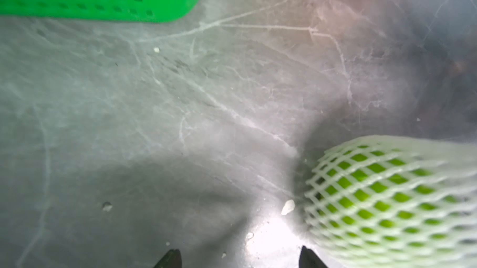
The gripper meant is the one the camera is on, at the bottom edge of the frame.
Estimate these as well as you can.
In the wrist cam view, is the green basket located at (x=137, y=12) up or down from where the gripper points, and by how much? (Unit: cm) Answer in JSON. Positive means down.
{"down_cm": -11.2}
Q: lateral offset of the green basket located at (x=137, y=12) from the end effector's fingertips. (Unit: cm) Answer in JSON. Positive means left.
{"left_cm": 6.0}
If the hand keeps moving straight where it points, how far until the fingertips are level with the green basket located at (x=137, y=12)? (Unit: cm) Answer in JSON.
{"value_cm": 6.2}
